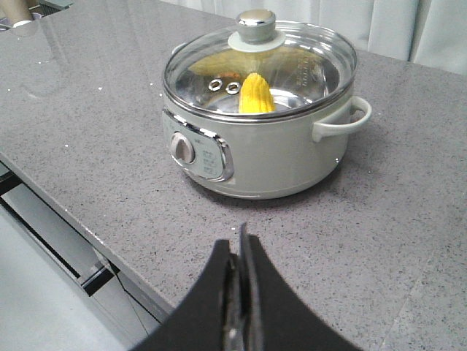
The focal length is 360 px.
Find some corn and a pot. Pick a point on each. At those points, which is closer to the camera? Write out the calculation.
Corn: pixel (257, 100), depth ≈ 47.6 cm
Pot: pixel (270, 151), depth ≈ 38.6 cm
Depths: 38.6 < 47.6
Closer: pot
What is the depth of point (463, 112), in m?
0.57
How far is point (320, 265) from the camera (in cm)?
38.9
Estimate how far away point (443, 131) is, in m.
0.54
